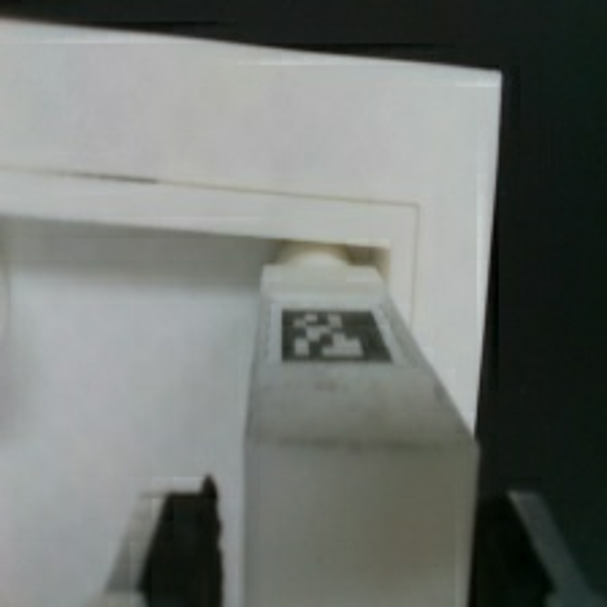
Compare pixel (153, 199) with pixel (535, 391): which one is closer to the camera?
pixel (153, 199)
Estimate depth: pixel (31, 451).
0.15 metres
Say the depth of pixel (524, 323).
0.15 metres
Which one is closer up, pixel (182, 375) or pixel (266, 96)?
pixel (266, 96)
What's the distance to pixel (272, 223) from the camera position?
0.11 metres
